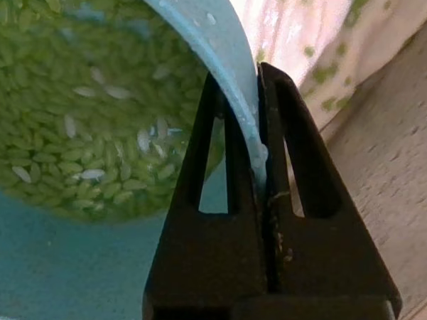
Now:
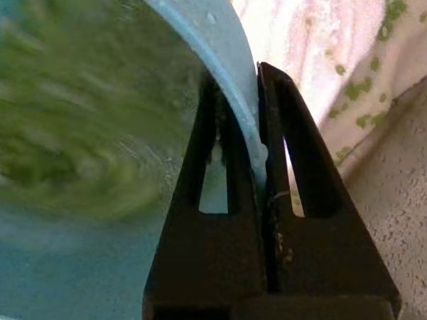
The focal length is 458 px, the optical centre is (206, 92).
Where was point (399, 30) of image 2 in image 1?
[365, 17]
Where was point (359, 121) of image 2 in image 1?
[324, 105]
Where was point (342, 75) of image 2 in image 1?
[310, 58]
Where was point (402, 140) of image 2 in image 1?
[364, 121]
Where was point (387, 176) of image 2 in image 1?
[350, 154]
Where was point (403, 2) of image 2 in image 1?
out of view
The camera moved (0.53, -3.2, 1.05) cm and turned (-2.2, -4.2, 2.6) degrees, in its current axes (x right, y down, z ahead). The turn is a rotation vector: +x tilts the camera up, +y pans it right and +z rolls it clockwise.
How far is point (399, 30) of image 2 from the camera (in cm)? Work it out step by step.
In image 1: (365, 17)
Lens distortion: small
Without the rotation = (365, 17) rotated by (2.2, 4.2, -2.6) degrees = (401, -12)
Shift in y = -12 - 30 = -42 px
Pixels from centre = -12 - 92 = -104 px
Depth = (focal length * move down - pixels from centre * move ahead) / shift = (458 * (-3.2) - (-104) * 1.05) / (-42) = (-1465.6 - (-109.2)) / (-42) = -1356.4 / (-42) = 32.3 cm
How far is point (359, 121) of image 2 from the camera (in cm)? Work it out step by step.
In image 1: (324, 105)
Lens distortion: small
Without the rotation = (324, 105) rotated by (2.2, 4.2, -2.6) degrees = (361, 81)
Shift in y = 81 - 121 = -40 px
Pixels from centre = 81 - 92 = -11 px
Depth = (focal length * move down - pixels from centre * move ahead) / shift = (458 * (-3.2) - (-11) * 1.05) / (-40) = (-1465.6 - (-11.55)) / (-40) = -1454.05 / (-40) = 36.4 cm
